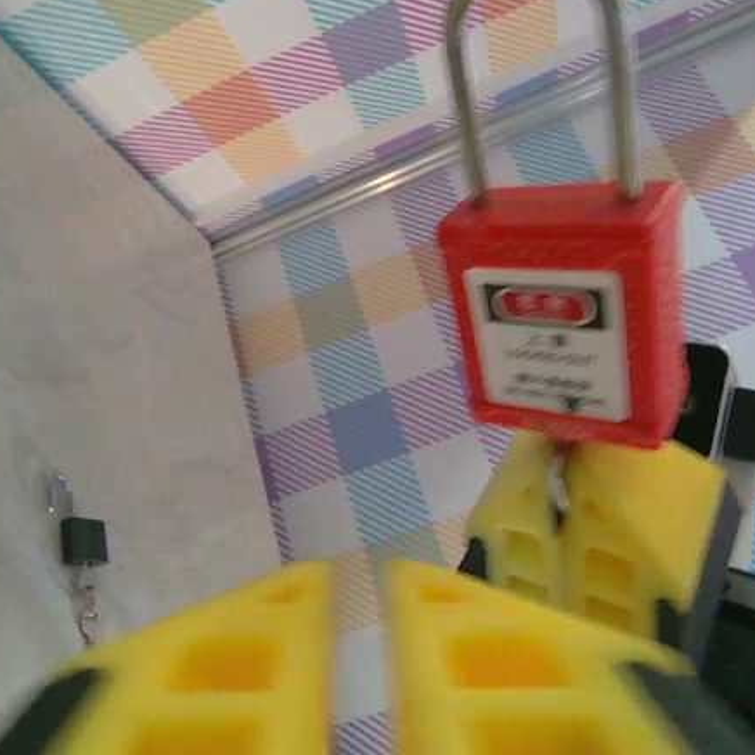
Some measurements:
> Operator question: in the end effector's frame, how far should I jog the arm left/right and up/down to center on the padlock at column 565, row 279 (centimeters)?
It's 3.4 cm to the right and 3.3 cm up.
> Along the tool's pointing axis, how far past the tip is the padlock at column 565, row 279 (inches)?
Around 1.4 in forward.
